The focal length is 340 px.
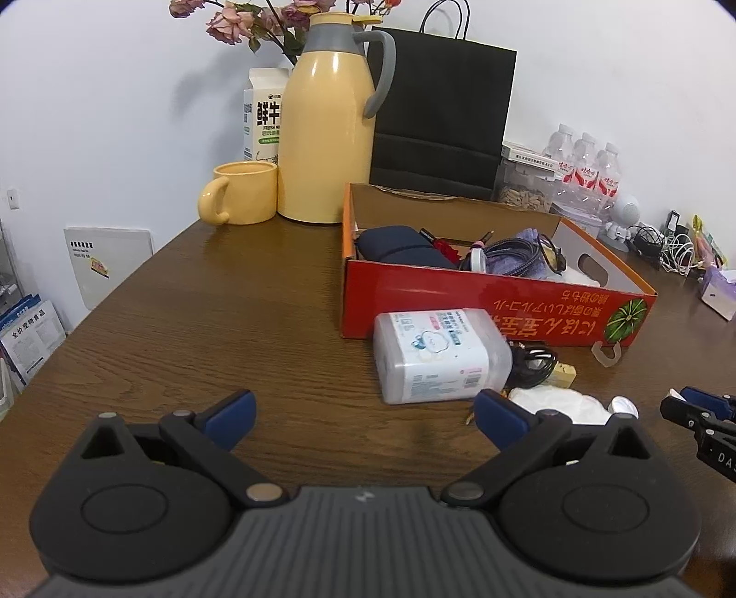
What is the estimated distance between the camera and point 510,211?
44.7 cm

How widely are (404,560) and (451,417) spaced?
18.8 centimetres

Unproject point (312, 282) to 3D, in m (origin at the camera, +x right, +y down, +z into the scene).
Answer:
(-0.055, -0.025, 0.348)

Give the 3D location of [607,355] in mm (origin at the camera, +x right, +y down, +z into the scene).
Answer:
(249, 50, 289)

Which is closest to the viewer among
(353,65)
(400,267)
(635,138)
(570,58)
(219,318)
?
(400,267)

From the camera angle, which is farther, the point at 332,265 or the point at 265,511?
the point at 332,265

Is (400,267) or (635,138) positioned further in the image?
(635,138)

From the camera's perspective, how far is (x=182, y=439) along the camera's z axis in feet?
0.247

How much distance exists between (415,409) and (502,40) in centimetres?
70.2

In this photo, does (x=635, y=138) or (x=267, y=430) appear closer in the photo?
(x=267, y=430)

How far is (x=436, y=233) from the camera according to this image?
466 mm

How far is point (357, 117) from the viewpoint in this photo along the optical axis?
1.347ft

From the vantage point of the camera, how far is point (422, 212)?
0.447 metres

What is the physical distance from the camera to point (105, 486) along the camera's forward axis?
4.8 centimetres

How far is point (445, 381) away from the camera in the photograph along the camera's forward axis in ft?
0.684

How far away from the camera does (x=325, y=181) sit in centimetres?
44.7

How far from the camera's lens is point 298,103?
0.394 m

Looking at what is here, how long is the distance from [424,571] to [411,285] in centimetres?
21.6

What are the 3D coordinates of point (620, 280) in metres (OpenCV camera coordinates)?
(0.303, -0.031, 0.327)

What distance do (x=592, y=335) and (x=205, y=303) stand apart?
37.9 centimetres

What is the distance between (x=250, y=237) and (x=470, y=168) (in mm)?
387

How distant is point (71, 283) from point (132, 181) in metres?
0.564

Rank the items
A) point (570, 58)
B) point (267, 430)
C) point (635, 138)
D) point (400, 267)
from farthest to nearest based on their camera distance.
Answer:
point (635, 138) > point (570, 58) > point (400, 267) > point (267, 430)
